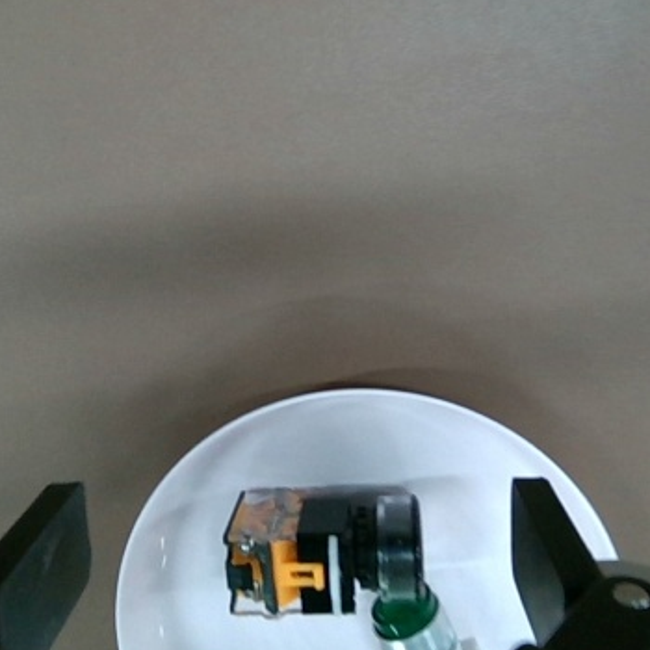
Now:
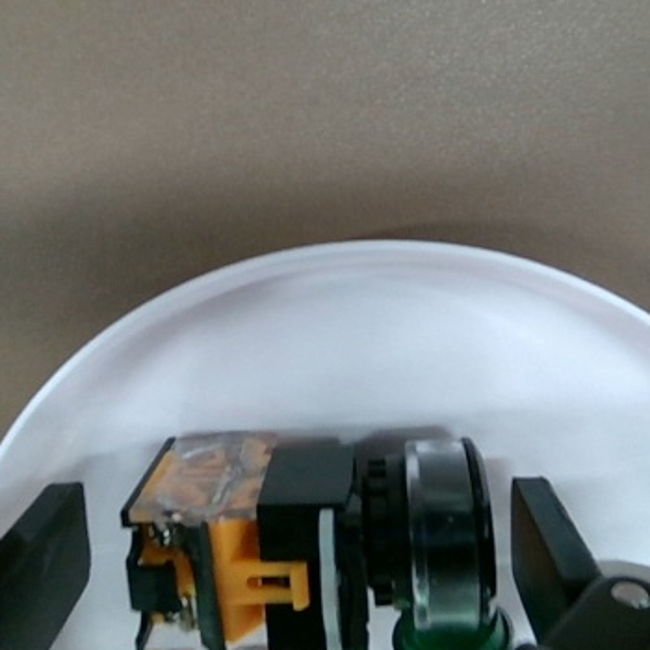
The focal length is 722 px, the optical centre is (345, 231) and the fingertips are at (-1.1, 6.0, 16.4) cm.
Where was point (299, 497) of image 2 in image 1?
[318, 529]
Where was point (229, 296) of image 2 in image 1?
[278, 411]
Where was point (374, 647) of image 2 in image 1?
[358, 610]
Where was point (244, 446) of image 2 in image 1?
[286, 497]
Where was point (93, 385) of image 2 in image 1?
[200, 461]
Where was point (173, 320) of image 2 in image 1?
[245, 425]
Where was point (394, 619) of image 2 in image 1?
[373, 599]
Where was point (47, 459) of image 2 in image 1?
[172, 503]
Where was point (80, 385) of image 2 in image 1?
[193, 461]
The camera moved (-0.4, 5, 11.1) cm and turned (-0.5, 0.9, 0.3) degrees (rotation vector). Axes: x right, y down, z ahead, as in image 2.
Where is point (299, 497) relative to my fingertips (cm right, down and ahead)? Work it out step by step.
Match in image 1: (318, 529)
Lens distortion: small, but the shift is too small to rely on once the turn is undone
Estimated depth ≈ 13.0 cm
Right of the camera = (x − centre x) × depth ÷ focal length = (299 − 345) × 13.0 ÷ 722 = -0.8 cm
Down from the camera = (y − centre y) × depth ÷ focal length = (497 − 231) × 13.0 ÷ 722 = 4.8 cm
From the fingertips = (right, down, depth) − fingertips = (-0.8, 4.8, 13.0) − (-1.1, 6.0, 16.4) = (0.3, -1.2, -3.4) cm
Between the fingers? maybe
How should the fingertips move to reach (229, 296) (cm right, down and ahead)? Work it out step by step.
Match in image 1: (278, 411)
Lens distortion: small
Corrected for the turn = (278, 411) rotated by (0.5, -0.9, -0.3) degrees = (268, 405)
Parallax in y = 405 − 296 = 109 px
Pixels from centre = 405 − 231 = 174 px
Depth = (focal length × move down − pixels from centre × move ahead) ÷ parallax = (722 × 5 − 174 × 11.1) ÷ 109 = (3610 − 1931.4) ÷ 109 = 1678.6 ÷ 109 = 15.4 cm
Right of the camera = (x − centre x) × depth ÷ focal length = (229 − 345) × 15.4 ÷ 722 = -2.5 cm
Down from the camera = (y − centre y) × depth ÷ focal length = (296 − 231) × 15.4 ÷ 722 = 1.4 cm
From the fingertips = (right, down, depth) − fingertips = (-2.5, 1.4, 15.4) − (-1.1, 6.0, 16.4) = (-1.4, -4.6, -1.0) cm
Between the fingers? no
